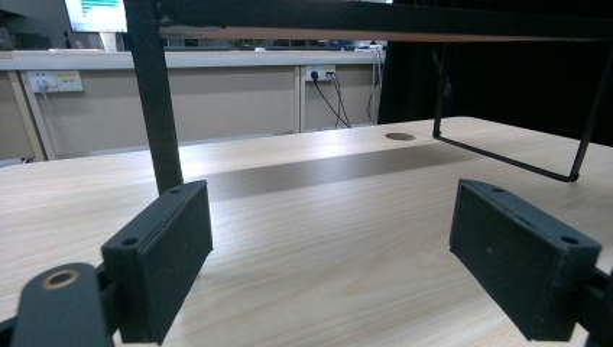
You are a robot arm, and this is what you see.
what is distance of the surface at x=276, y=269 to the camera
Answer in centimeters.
17.1 cm.
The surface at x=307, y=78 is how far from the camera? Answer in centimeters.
146.1 cm.
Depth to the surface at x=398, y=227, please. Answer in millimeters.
213 mm.
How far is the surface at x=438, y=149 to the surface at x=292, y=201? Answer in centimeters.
22.2 cm.
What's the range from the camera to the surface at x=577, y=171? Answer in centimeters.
29.0 cm.
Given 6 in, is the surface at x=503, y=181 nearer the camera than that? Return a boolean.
False
